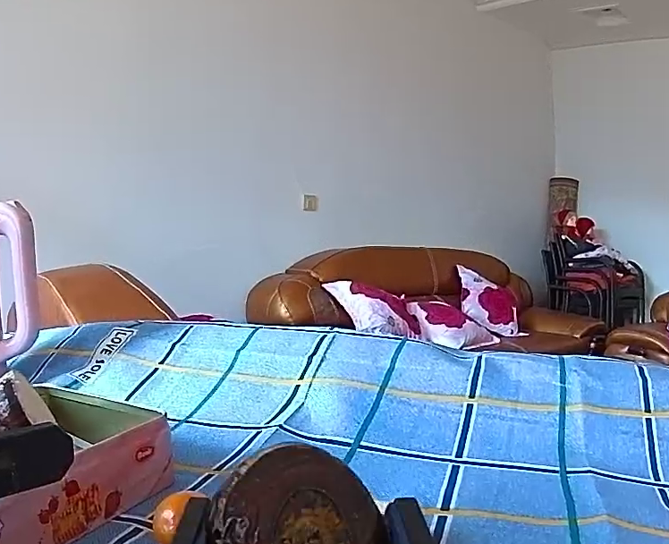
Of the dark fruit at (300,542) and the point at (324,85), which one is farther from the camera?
The point at (324,85)
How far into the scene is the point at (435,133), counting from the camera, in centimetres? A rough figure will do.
363 centimetres
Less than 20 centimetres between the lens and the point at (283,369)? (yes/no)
No
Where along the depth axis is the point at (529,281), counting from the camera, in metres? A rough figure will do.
4.20 metres
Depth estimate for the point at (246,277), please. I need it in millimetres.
2841 millimetres
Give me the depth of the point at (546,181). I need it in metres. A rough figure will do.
4.42 metres
